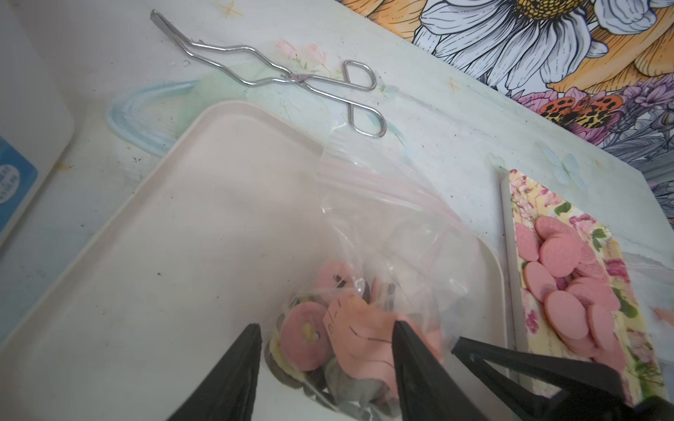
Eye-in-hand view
* **the flowered tray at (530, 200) ahead of fingertips along the gripper's pointing direction:** 231 mm.
* **end effector lateral offset to the flowered tray:** 278 mm right.
